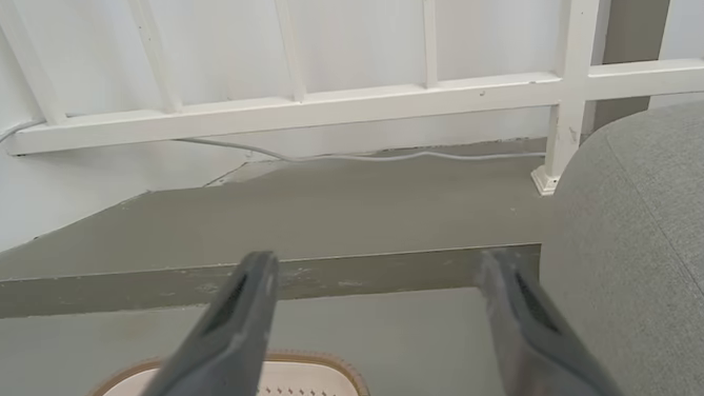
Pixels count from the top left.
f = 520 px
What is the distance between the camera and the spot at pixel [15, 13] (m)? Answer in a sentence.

Seen from the camera, the spot at pixel [15, 13] lies at a depth of 0.734 metres.

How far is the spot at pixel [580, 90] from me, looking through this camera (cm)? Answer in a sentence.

The spot at pixel [580, 90] sits 74.1 centimetres from the camera.

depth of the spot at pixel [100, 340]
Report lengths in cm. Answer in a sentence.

Looking through the camera, the spot at pixel [100, 340] is about 76.9 centimetres away.

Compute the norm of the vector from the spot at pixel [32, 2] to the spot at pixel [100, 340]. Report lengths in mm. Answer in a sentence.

The estimated distance from the spot at pixel [100, 340] to the spot at pixel [32, 2] is 517 millimetres.

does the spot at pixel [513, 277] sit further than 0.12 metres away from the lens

No

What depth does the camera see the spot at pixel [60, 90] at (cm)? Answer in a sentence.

The camera sees the spot at pixel [60, 90] at a depth of 84.4 centimetres.

